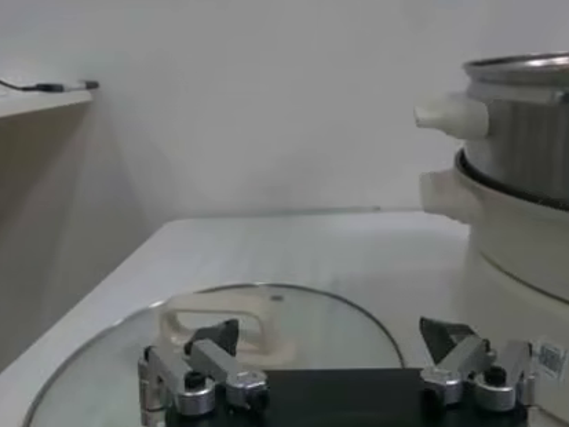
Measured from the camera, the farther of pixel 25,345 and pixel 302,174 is pixel 25,345.
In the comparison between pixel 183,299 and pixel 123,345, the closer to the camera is pixel 183,299.
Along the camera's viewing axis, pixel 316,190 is 70 cm out.
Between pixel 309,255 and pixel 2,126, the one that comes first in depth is pixel 309,255.
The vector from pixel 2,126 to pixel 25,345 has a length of 42 cm.
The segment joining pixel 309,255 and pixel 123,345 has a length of 24 cm.
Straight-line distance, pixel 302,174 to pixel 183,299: 38 cm.
